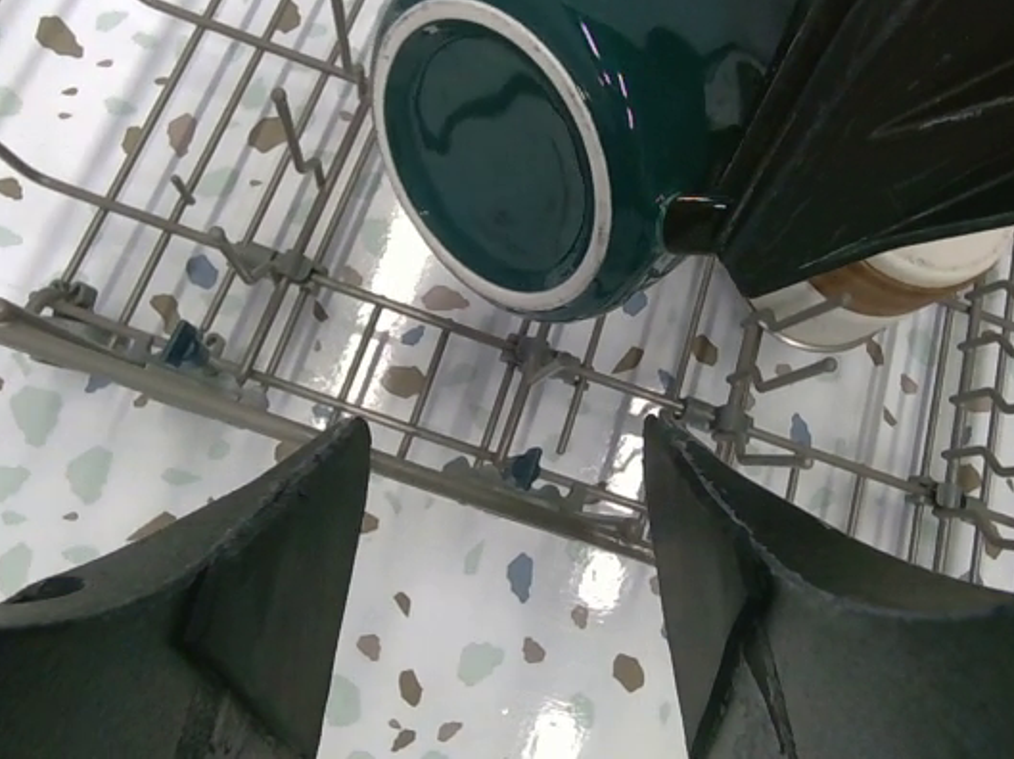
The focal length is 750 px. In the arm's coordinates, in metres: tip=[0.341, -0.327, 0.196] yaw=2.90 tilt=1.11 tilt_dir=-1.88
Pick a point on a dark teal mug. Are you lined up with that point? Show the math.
Dark teal mug: at (572, 64)
Going straight down, the gripper lands at: (474, 461)
Gap right in the picture: about 0.007 m
Gap up in the picture: about 0.063 m
Picture right, in the arm's axes = (cos(yaw), sin(yaw)) = (cos(2.90), sin(2.90)) = (-0.971, 0.239)
Picture up, in the arm's axes = (-sin(yaw), cos(yaw)) = (-0.239, -0.971)
Move = gap right * picture right + gap up * picture up = 0.007 * (-0.971, 0.239) + 0.063 * (-0.239, -0.971) = (-0.022, -0.059) m
Target = tip + move = (0.341, -0.327) + (-0.022, -0.059) = (0.319, -0.386) m
Length of the move = sqrt((-0.022)^2 + (-0.059)^2) = 0.063 m
Lined up (within 0.02 m)? 0.063 >= 0.02, so no
